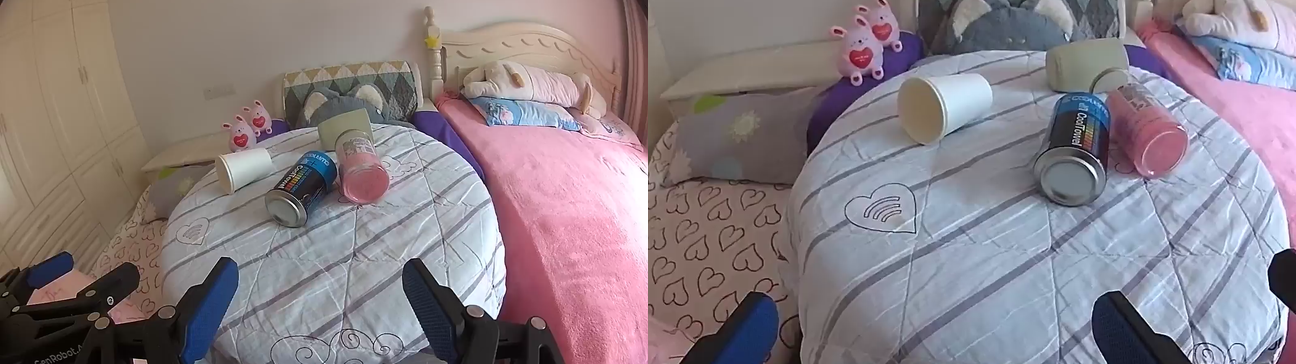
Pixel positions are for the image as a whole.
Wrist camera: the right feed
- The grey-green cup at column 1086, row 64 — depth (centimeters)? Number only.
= 45.2
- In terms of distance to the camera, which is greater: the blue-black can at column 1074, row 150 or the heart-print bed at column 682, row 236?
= heart-print bed
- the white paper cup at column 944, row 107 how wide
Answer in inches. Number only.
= 2.5
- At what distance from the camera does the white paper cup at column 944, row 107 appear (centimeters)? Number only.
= 37.2
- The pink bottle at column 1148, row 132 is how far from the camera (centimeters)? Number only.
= 31.7
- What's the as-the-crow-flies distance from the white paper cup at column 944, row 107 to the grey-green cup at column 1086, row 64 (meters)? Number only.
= 0.222
